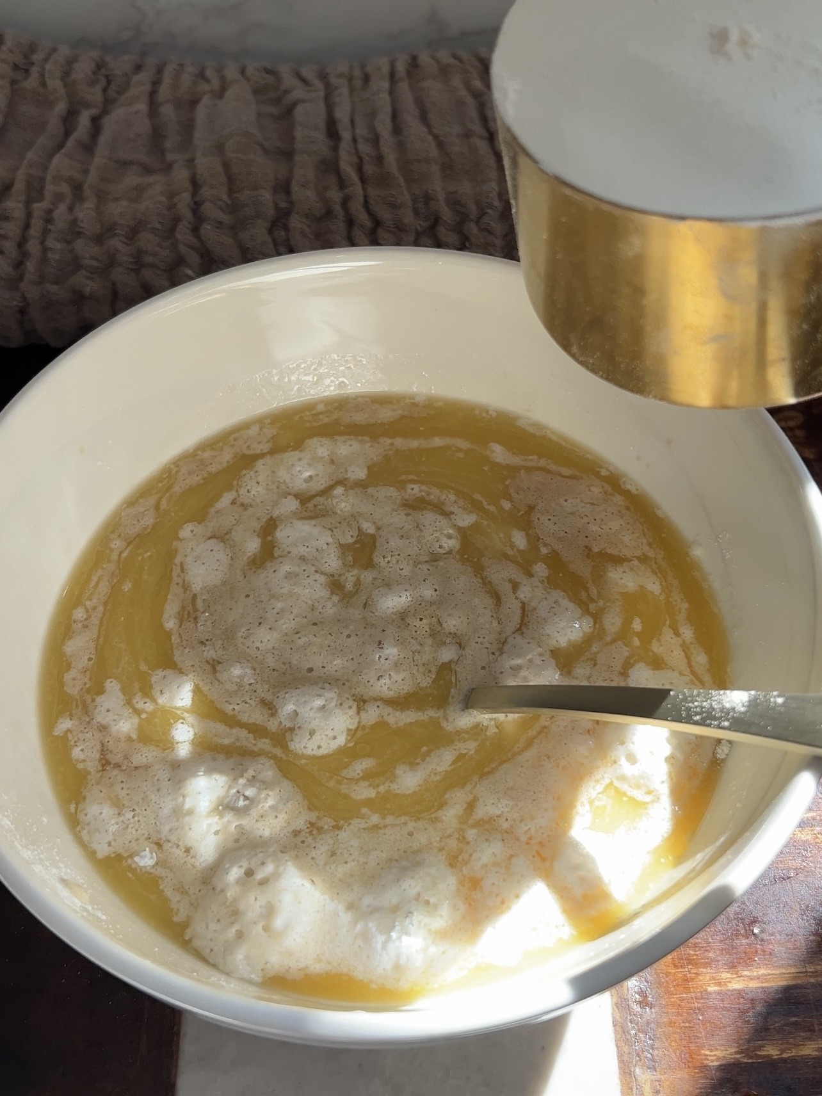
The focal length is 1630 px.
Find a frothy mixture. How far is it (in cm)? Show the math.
Pixel: (362, 682)
Opposite edges: (49, 726), (723, 666)
Apparent size = √((723 − 49)² + (726 − 666)²) = 677 px
Physical size ≈ 15.5 cm
Depth = focal length × physical size ÷ apparent size = 1630 × 15.5 ÷ 677 = 37.3 cm
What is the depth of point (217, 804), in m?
0.35
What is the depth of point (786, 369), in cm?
26.5
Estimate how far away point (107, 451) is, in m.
0.40
